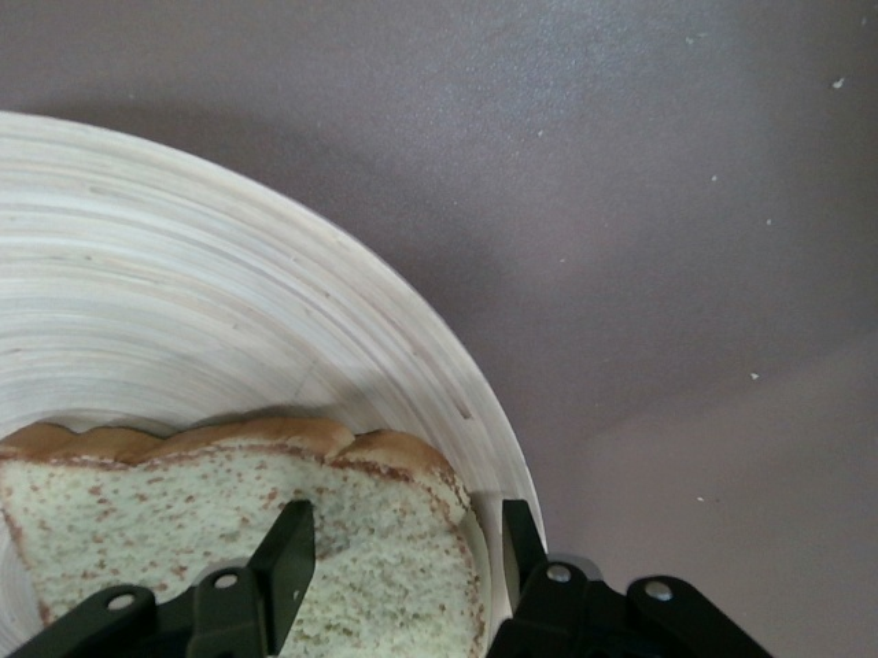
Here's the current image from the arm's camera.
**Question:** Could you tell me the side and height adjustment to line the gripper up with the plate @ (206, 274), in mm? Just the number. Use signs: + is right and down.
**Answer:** (-53, -77)

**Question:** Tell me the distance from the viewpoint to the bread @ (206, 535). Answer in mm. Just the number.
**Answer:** 151

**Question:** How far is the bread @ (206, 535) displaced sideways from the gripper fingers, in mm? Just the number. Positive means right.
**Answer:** -57

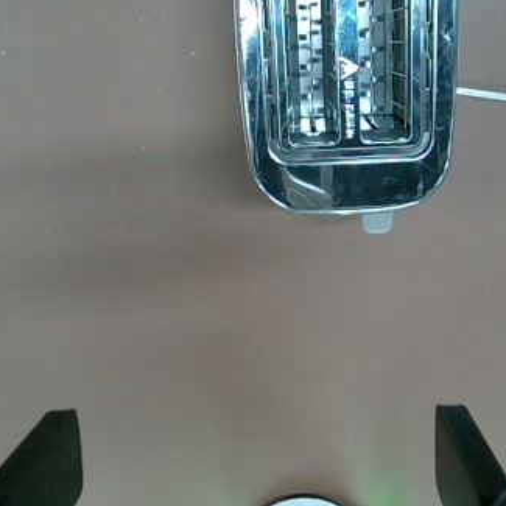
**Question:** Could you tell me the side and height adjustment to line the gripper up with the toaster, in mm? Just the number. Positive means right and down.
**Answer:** (47, -148)

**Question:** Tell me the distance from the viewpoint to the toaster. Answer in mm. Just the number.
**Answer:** 412

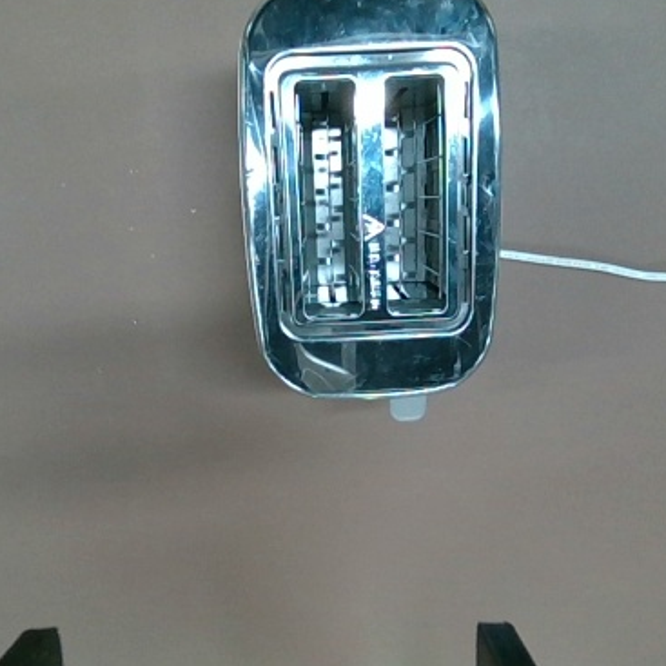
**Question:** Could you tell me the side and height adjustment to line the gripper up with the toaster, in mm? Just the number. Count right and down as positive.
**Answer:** (45, -147)

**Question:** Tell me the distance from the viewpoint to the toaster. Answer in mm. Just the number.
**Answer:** 412

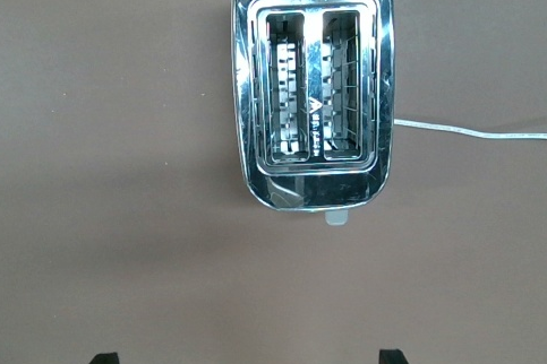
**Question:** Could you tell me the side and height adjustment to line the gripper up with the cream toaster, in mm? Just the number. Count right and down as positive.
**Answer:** (46, -127)

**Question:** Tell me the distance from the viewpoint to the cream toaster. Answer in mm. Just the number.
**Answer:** 421

